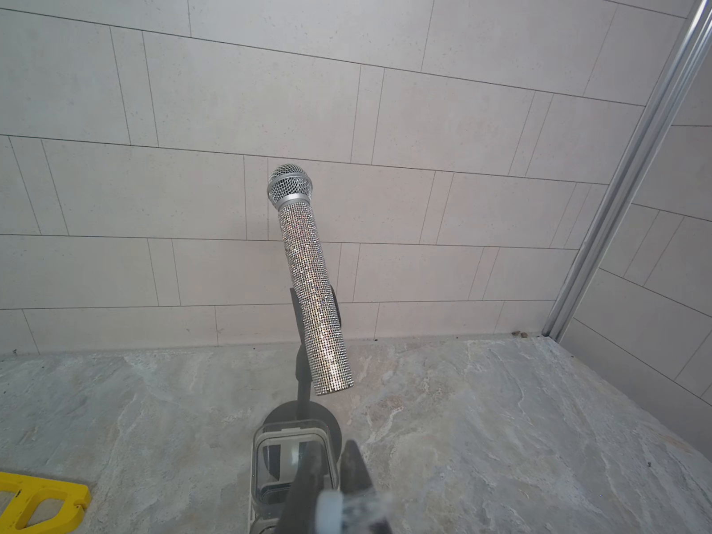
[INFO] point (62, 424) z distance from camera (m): 0.36
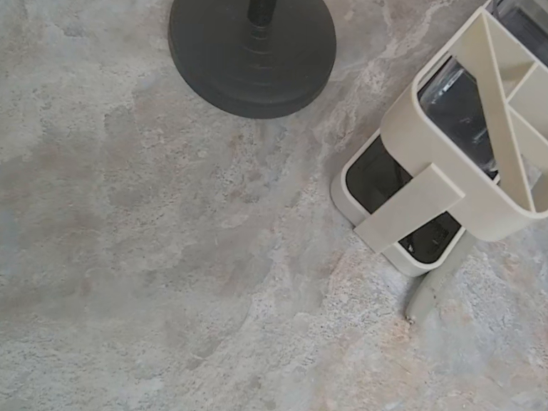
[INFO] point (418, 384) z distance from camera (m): 0.27
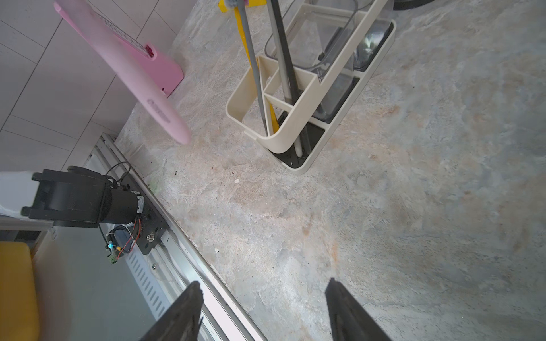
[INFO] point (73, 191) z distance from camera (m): 0.31
